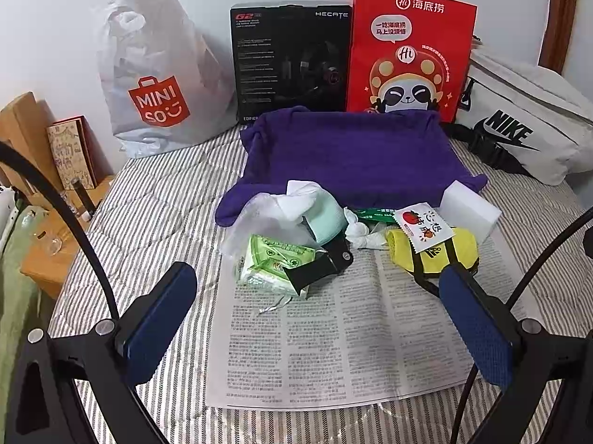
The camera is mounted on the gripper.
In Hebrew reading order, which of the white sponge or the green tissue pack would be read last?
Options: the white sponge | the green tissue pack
the green tissue pack
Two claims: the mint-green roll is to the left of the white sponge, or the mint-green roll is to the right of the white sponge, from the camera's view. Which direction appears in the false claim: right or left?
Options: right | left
right
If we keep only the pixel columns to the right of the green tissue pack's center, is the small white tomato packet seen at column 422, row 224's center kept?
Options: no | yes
yes
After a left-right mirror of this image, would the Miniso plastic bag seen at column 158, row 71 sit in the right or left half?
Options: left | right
right
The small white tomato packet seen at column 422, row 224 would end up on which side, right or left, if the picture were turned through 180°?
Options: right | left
left
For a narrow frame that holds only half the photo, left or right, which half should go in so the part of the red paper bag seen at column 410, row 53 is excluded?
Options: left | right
left
